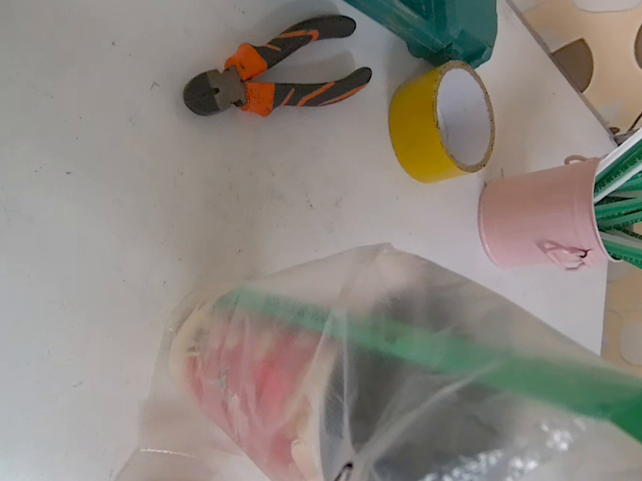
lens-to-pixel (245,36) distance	13.5 in.
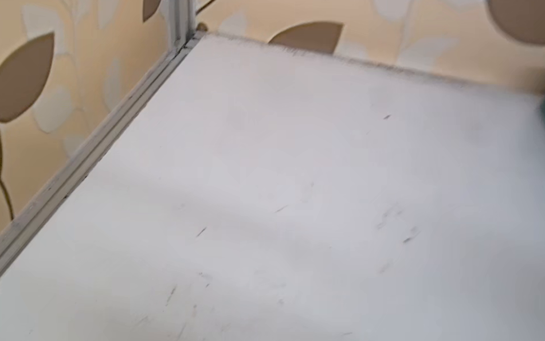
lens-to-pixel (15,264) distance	11.8 in.
